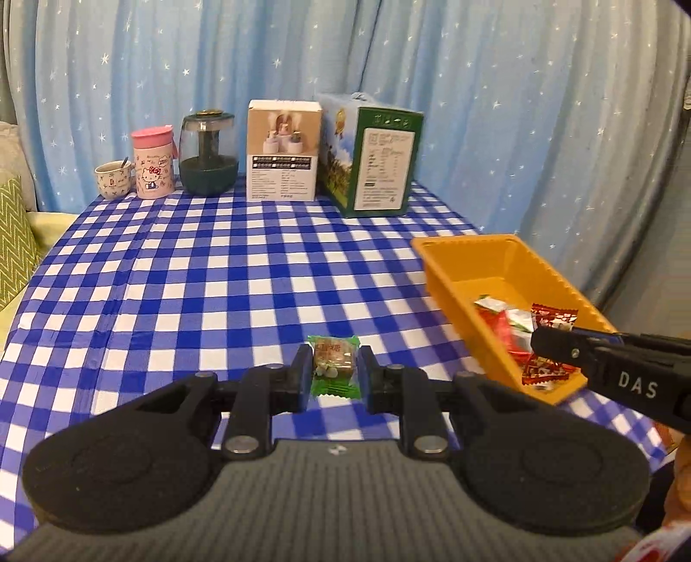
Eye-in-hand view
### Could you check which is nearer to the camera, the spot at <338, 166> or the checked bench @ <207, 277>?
the checked bench @ <207, 277>

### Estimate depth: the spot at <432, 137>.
33 inches

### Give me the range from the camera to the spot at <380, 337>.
14 inches

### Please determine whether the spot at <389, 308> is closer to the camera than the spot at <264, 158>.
yes

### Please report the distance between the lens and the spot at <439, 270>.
15 inches

